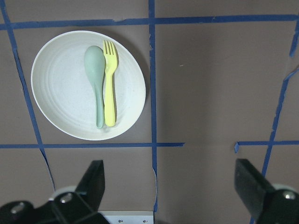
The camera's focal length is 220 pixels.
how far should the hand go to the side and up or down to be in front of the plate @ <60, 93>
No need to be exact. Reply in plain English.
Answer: The end effector points straight at the plate @ <60, 93> after shifting 188 millimetres left and 20 millimetres up.
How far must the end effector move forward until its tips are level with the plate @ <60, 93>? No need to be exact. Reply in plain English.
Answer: Along where the gripper points, the separation between its tips and the plate @ <60, 93> is 250 millimetres.
